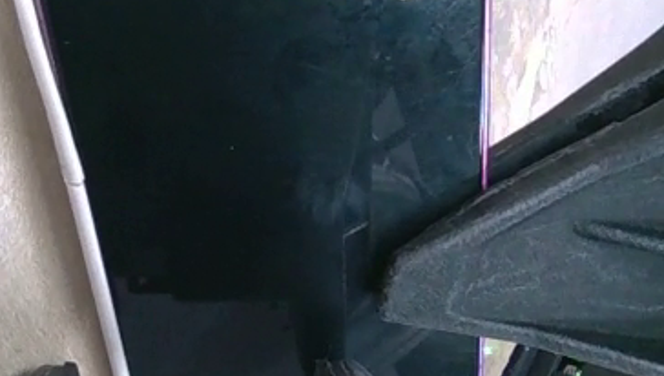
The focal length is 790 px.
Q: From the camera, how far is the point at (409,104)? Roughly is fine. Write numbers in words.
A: thirteen centimetres
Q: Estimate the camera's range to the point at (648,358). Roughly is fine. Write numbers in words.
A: fifteen centimetres
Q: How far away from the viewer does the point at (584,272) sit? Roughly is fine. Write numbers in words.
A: fourteen centimetres
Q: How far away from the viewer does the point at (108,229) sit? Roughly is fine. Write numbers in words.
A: thirteen centimetres
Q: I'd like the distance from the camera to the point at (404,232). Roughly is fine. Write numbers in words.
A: fourteen centimetres
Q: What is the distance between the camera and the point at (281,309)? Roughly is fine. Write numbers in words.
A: fifteen centimetres
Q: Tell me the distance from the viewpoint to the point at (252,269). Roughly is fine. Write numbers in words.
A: fourteen centimetres
